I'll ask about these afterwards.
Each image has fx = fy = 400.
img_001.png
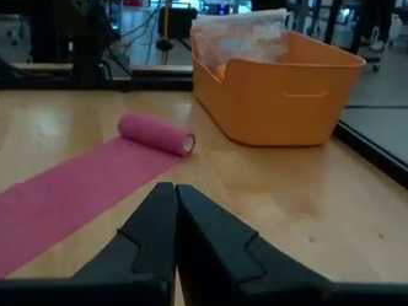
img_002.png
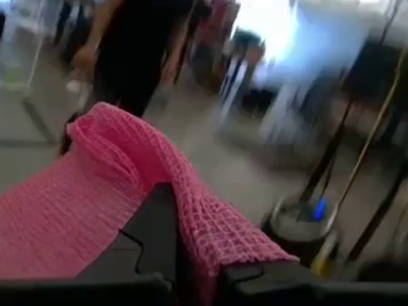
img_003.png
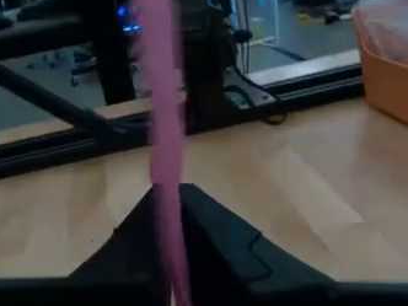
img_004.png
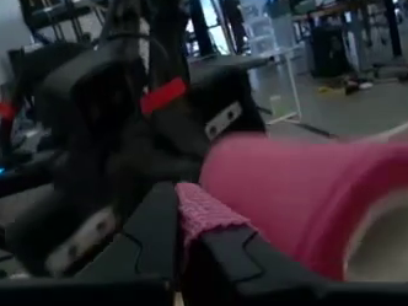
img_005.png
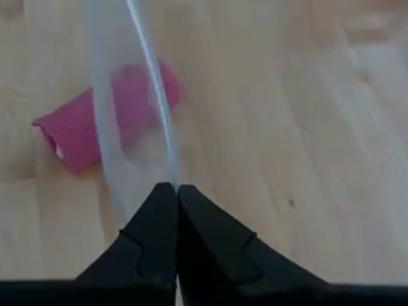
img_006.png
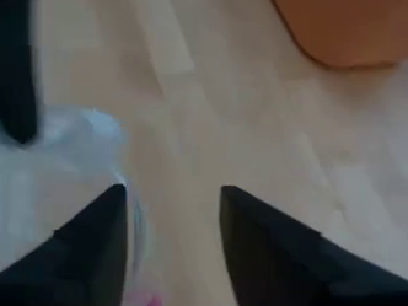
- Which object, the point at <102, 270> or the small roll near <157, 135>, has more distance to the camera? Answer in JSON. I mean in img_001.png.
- {"answer": "small roll near <157, 135>"}
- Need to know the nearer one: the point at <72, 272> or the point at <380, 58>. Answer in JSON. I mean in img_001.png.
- {"answer": "point at <72, 272>"}
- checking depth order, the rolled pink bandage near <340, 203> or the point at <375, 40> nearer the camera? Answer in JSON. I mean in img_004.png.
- {"answer": "rolled pink bandage near <340, 203>"}
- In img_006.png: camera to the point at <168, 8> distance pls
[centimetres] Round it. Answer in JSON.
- {"answer_cm": 44}
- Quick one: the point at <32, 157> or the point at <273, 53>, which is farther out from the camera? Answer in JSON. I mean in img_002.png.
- {"answer": "point at <273, 53>"}
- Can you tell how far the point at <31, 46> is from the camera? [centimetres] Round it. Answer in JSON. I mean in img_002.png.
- {"answer_cm": 430}
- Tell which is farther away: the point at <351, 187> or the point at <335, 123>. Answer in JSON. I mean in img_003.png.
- {"answer": "point at <335, 123>"}
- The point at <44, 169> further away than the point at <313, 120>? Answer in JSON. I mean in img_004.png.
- {"answer": false}
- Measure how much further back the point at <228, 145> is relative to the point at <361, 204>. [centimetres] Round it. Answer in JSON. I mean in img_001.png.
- {"answer_cm": 9}
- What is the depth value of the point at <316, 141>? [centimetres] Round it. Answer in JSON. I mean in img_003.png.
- {"answer_cm": 49}
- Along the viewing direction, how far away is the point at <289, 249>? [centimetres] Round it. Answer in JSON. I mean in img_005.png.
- {"answer_cm": 30}
